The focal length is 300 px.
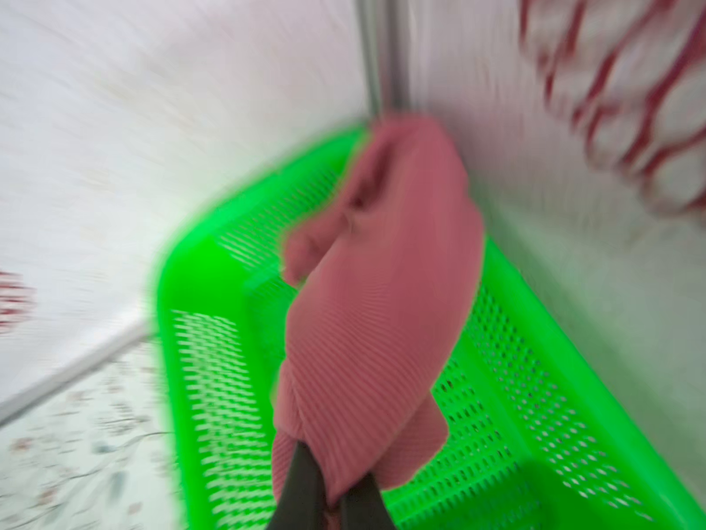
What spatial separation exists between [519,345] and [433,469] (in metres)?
0.127

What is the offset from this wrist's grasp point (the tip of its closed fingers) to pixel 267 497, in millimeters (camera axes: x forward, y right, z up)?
(140, -62, -125)

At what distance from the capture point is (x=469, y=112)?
0.726ft

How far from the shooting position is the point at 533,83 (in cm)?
16.1

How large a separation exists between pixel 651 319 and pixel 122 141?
363 mm

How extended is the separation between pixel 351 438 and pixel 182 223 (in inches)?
12.14

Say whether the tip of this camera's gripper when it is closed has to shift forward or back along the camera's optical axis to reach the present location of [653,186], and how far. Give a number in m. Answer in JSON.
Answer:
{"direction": "forward", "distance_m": 0.039}

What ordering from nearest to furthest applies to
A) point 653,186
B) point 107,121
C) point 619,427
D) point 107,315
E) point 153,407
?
1. point 653,186
2. point 619,427
3. point 107,121
4. point 153,407
5. point 107,315

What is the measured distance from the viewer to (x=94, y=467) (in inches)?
12.32

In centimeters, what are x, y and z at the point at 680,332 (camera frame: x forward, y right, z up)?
(15.8, 15.9, -3.1)

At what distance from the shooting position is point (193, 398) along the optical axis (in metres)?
0.228

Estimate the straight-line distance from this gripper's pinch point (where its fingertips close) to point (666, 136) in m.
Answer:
0.159

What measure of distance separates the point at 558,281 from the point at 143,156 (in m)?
0.335

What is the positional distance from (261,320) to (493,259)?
23.8 cm

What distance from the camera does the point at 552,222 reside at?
20.0cm

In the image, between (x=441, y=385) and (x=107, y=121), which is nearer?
(x=107, y=121)

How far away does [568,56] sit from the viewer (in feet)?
0.452

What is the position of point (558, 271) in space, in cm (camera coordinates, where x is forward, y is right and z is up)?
(21.6, 14.0, -0.4)

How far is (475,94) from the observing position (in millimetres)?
206

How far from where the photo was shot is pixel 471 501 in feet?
0.817

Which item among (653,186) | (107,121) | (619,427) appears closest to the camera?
(653,186)

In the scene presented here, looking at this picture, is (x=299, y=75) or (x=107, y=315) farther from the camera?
(x=107, y=315)

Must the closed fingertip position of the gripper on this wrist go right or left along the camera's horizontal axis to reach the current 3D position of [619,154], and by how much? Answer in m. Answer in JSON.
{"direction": "right", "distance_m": 0.125}

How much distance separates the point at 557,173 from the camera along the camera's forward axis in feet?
0.583

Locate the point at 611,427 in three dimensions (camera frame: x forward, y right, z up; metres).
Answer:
(0.178, 0.143, -0.084)

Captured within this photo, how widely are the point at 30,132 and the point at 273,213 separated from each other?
18.3 centimetres

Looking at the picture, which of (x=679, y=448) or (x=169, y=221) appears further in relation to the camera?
(x=169, y=221)
